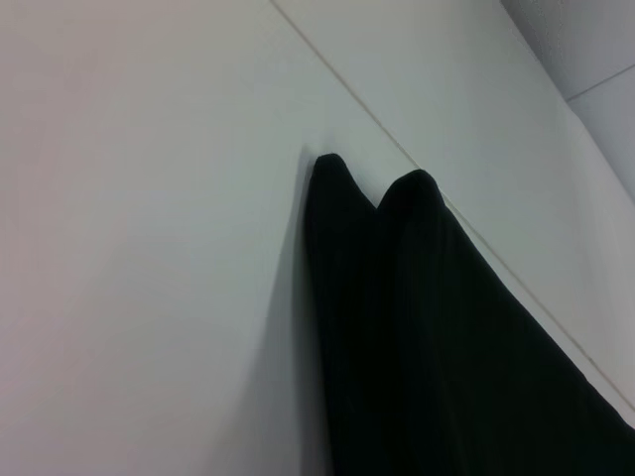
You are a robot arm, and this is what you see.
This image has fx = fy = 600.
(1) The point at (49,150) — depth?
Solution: 6.8 in.
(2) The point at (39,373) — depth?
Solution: 5.7 in.
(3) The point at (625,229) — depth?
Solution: 34.4 in.
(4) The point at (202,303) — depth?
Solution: 7.7 in.
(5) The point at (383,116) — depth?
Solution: 14.6 in.
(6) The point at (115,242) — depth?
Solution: 7.0 in.
